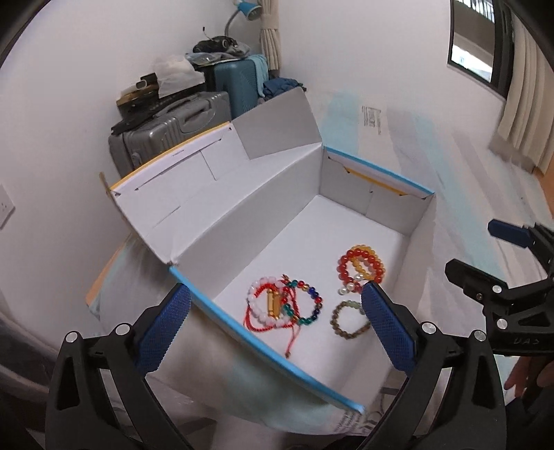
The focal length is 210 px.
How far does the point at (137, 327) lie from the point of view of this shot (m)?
0.064m or so.

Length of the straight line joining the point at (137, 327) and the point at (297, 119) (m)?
Somewhere around 0.418m.

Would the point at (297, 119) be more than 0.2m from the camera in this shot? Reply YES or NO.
YES

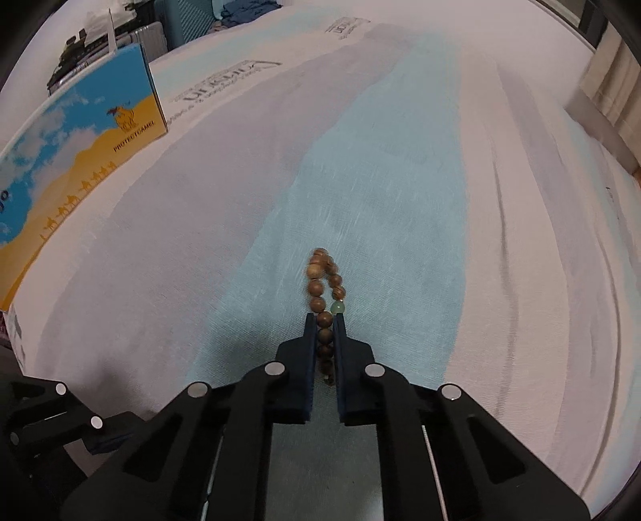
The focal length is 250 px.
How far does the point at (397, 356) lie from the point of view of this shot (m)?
0.133m or so.

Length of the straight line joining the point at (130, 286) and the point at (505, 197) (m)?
Somewhere around 0.360m.

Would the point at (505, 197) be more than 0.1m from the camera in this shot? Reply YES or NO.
YES

